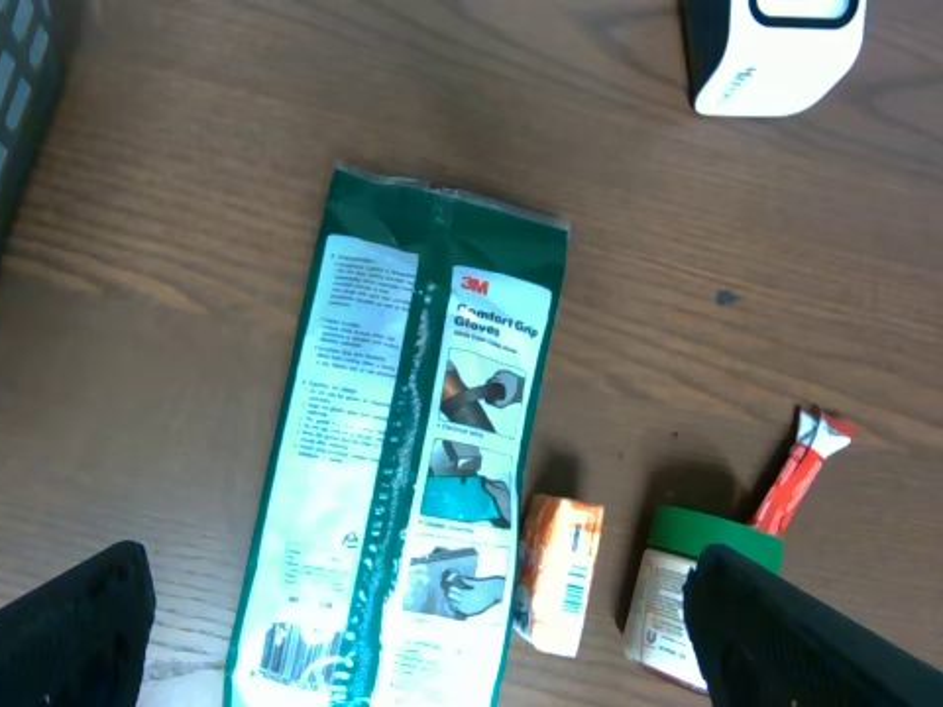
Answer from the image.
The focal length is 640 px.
The green glove package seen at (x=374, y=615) is the target. How far do I shift sideways and vertically to align (centimetres)? A rough figure will do.

left 2 centimetres, down 18 centimetres

For this image, determine the depth of the green glove package. (in centimetres) A rough figure will do.

~31 centimetres

How far away is the small orange box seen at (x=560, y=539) from the hand's fingertips (centimetres)? A rough figure will do.

~24 centimetres

hmm, the green-lidded jar... left of my hand or right?

right

How far must I push the gripper forward so the fingertips line up with the green-lidded jar (centimetres)? A rough figure will do.

~20 centimetres

